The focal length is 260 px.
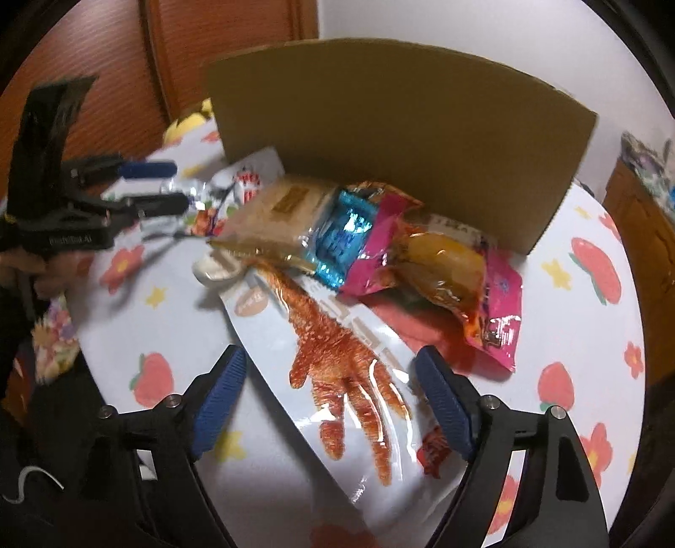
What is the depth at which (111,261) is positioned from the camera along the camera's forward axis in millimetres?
176

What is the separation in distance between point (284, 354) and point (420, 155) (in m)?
0.140

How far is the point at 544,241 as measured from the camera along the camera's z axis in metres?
0.164

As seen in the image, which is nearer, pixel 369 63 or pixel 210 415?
pixel 210 415

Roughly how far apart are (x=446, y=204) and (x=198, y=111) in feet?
2.255

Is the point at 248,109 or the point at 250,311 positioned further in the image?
the point at 248,109

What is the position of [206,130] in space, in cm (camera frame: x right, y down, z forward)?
(-20.4, -24.5, 34.3)

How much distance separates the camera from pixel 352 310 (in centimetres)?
12.8

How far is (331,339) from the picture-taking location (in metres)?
0.113

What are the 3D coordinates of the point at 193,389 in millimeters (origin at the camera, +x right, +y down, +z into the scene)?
(-48, 39, 76)

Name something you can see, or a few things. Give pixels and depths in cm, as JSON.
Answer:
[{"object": "big white chicken-foot bag", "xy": [337, 370], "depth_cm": 10.5}]

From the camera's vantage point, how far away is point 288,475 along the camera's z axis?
91 mm

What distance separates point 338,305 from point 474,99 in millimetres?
134

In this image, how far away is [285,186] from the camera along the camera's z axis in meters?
0.171

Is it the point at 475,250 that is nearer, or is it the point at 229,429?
the point at 229,429

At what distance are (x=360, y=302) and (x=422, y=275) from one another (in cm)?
3.5

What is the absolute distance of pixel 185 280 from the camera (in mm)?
158

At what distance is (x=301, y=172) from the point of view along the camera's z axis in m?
0.212
